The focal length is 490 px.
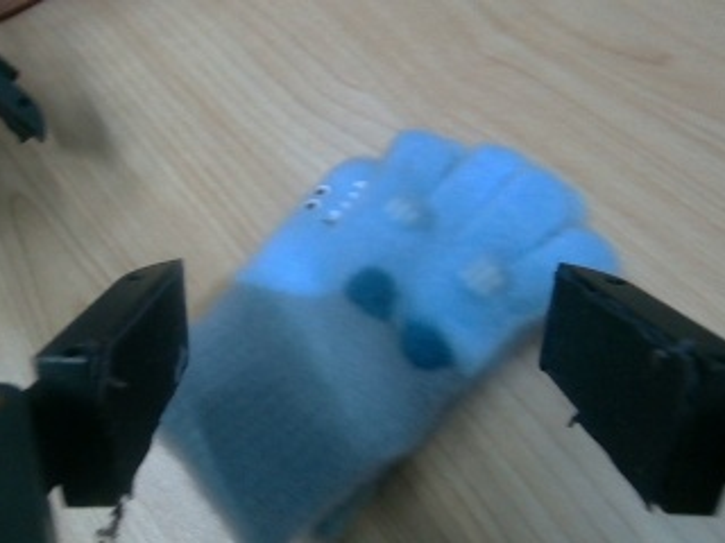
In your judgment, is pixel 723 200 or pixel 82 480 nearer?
pixel 82 480

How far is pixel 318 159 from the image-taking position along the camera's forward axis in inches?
7.02

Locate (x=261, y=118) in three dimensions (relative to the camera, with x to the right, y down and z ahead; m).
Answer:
(-0.039, -0.059, 0.187)

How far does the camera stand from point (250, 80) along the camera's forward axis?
0.20 m

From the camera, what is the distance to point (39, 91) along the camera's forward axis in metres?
0.20

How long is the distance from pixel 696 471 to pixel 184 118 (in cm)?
18.6

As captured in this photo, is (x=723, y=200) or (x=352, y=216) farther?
(x=723, y=200)

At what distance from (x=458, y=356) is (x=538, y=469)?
0.04m

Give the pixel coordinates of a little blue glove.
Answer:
(404, 329)

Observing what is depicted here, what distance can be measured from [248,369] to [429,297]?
0.05 meters

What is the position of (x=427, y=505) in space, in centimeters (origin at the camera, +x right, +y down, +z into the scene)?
(1.7, 6.1, 13.0)

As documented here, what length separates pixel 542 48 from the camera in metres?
0.20

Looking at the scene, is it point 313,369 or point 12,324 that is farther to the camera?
point 12,324

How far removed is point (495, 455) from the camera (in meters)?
0.14

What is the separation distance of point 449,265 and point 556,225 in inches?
1.46

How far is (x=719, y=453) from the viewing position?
2.74 inches

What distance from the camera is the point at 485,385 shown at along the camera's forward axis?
14.4cm

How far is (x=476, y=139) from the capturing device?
7.13 inches
